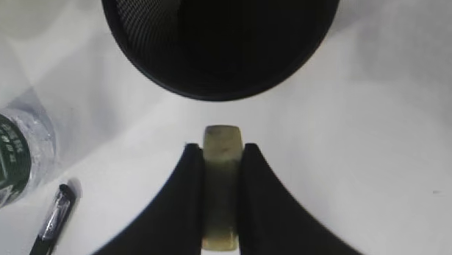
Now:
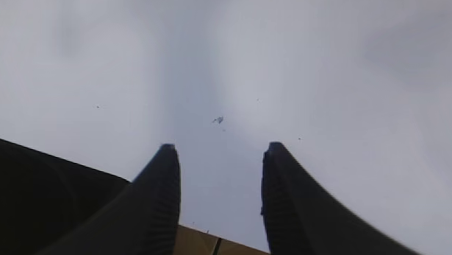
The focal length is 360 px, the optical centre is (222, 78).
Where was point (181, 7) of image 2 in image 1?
out of view
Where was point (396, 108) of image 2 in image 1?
out of view
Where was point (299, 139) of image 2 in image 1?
out of view
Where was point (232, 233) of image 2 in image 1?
out of view
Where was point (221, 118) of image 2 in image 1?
out of view
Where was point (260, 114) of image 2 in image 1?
out of view
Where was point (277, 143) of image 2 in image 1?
on the gripper
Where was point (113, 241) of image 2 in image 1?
on the gripper
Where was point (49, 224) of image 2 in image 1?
out of view
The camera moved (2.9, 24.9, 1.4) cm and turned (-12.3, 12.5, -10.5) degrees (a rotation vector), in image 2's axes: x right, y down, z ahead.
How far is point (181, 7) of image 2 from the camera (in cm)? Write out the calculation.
Match in image 1: out of view, so can't triangulate
Estimated depth ≈ 26.3 cm
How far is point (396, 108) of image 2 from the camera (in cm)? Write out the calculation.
Match in image 1: out of view, so can't triangulate
Estimated depth ≈ 28.3 cm
